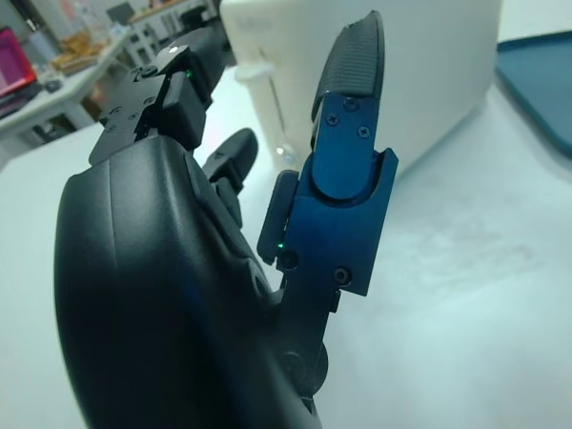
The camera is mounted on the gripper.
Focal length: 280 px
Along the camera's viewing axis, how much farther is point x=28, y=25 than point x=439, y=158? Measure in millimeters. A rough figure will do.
About 1627 mm.
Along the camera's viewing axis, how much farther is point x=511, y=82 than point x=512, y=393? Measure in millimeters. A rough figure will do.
About 144 mm.
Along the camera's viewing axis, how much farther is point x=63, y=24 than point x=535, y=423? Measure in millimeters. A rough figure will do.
About 1759 mm.
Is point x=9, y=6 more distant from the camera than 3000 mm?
No.
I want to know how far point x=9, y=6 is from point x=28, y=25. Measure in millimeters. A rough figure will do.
About 151 mm.
